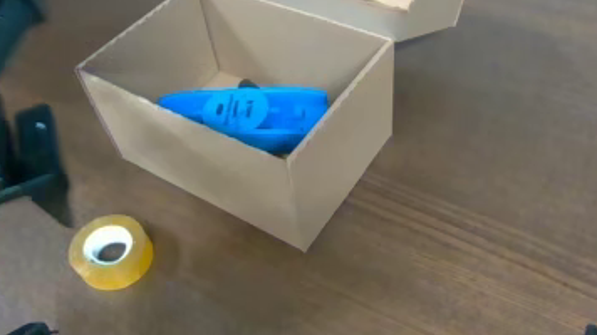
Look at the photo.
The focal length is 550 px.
what depth is point [126, 87] at
Measure in cm. Leave out the unit.
Answer: 45.4
Compute the depth of point [364, 61] in camera coordinates. Measure in cm. Leave out the unit.
Answer: 41.2
For this image, determine the depth of point [29, 81]. Measure in cm. Leave out the unit.
Answer: 56.6
Give the 3D distance separating point [586, 233] and point [364, 61]. Measure in cm. Leave out the unit.
Answer: 20.5
